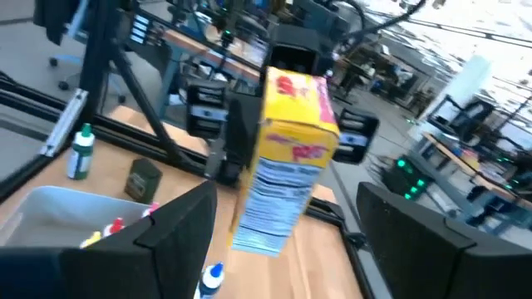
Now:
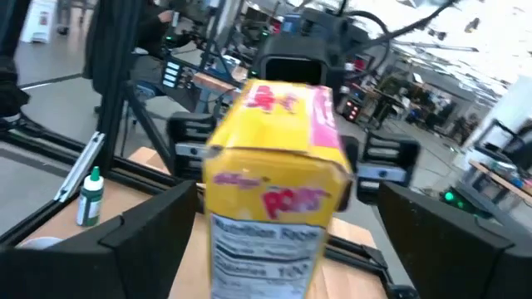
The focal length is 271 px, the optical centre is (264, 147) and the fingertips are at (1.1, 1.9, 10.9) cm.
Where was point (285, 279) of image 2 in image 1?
[294, 198]
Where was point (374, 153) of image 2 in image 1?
[346, 123]
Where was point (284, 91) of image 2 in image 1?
[300, 83]
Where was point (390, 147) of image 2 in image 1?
[358, 120]
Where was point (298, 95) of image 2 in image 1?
[309, 86]
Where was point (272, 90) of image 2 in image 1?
[292, 81]
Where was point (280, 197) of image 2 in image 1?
[302, 149]
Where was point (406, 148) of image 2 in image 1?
[370, 122]
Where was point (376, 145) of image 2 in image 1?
[347, 118]
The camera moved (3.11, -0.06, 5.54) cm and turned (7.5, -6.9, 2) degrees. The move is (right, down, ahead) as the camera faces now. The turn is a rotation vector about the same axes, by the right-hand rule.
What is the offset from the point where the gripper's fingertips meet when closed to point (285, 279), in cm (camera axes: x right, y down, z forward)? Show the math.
Match in image 1: (294, 198)
Lens distortion: small
Corrected for the turn = (294, 198) rotated by (-7.5, 6.9, -2) degrees = (332, 236)
Disparity in x = 332 - 285 = 47 px
Pixels from centre = 332 - 264 = 68 px
Depth = (focal length * move right - pixels from centre * move ahead) / disparity = (271 * 3.11 - 68 * 5.54) / 47 = (842.81 - 376.72) / 47 = 466.09 / 47 = 9.9 cm
Right of the camera = (x - centre x) * depth / focal length = (285 - 264) * 9.9 / 271 = 0.8 cm
Down from the camera = (y - centre y) * depth / focal length = (279 - 147) * 9.9 / 271 = 4.8 cm
From the fingertips = (right, down, depth) - fingertips = (0.8, 4.8, 9.9) - (1.1, 1.9, 10.9) = (-0.3, 2.9, -1.0) cm
Between the fingers? no
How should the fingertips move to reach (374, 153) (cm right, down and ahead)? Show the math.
Match in image 1: (346, 123)
Lens distortion: small
Corrected for the turn = (346, 123) rotated by (-7.5, 6.9, -2) degrees = (382, 155)
Disparity in x = 382 - 374 = 8 px, too small to triangulate
Depth: about 19.7 cm
Right of the camera = (x - centre x) * depth / focal length = (374 - 264) * 19.7 / 271 = 8.0 cm
Down from the camera = (y - centre y) * depth / focal length = (153 - 147) * 19.7 / 271 = 0.4 cm
From the fingertips = (right, down, depth) - fingertips = (8.0, 0.4, 19.7) - (1.1, 1.9, 10.9) = (6.9, -1.5, 8.8) cm
Between the fingers? no
